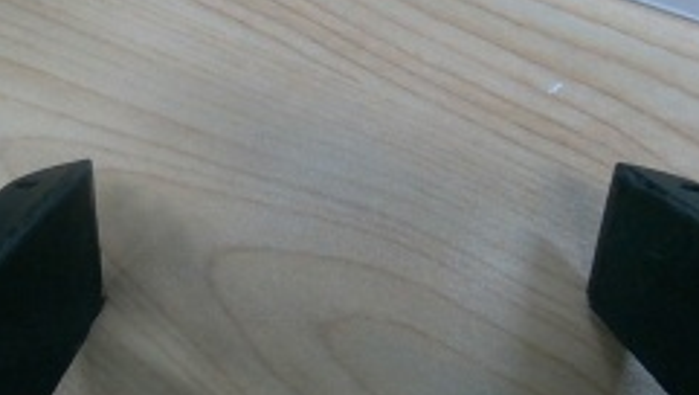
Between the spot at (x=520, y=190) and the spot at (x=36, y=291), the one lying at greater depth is the spot at (x=520, y=190).
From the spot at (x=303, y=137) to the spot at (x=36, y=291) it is 2.2 in.
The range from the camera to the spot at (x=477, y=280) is 4.1 in.
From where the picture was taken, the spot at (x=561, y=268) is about 4.2 in away.
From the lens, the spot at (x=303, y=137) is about 4.5 in away.
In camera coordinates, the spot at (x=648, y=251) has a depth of 3.2 in.
